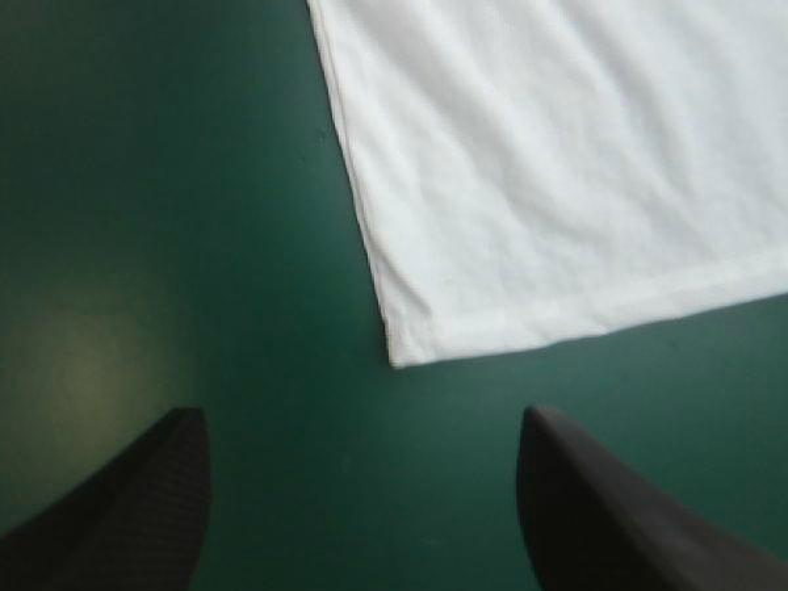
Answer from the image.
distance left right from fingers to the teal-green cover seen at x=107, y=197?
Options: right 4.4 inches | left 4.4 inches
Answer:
left 4.4 inches
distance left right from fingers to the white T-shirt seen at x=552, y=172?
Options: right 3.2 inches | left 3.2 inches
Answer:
right 3.2 inches
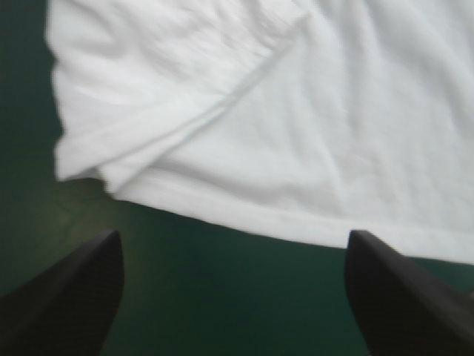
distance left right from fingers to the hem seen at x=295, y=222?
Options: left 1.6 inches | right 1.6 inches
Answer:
right 1.6 inches
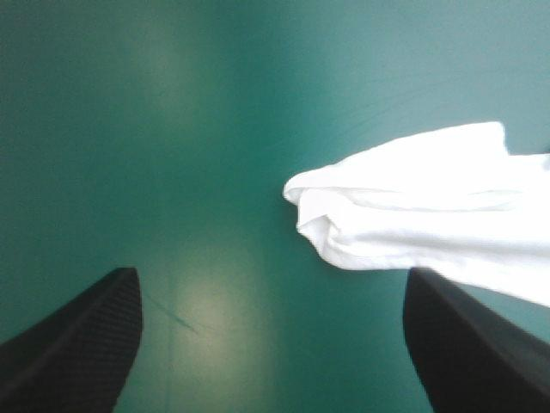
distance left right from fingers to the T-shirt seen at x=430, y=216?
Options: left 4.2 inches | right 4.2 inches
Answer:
right 4.2 inches
